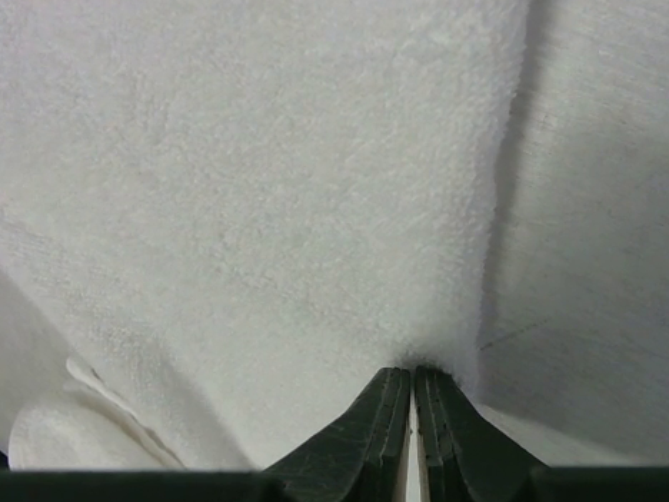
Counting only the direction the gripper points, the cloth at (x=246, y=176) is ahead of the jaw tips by 2.8 centimeters.
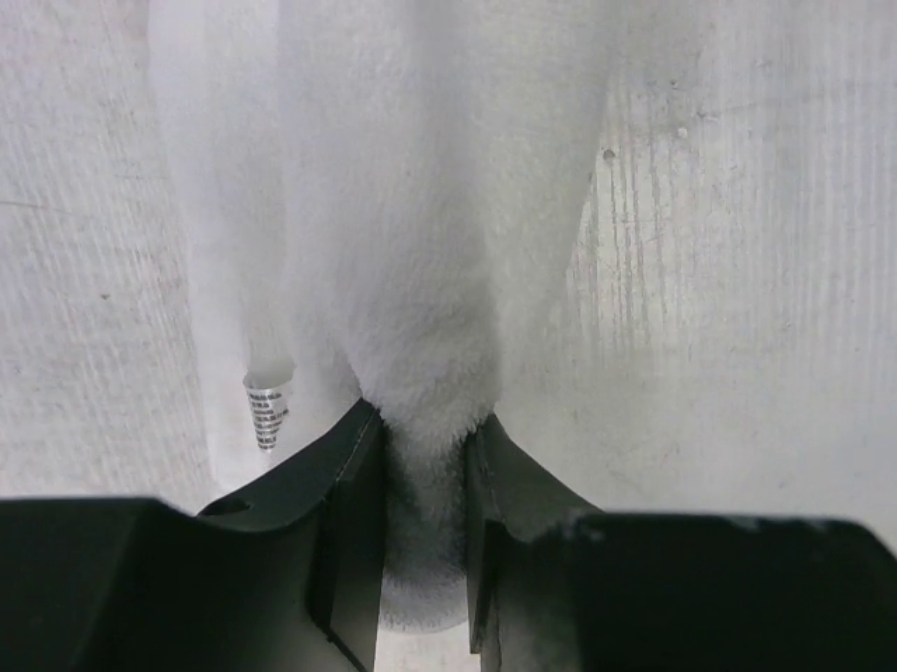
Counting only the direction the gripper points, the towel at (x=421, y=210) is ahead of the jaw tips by 2.0 centimeters.
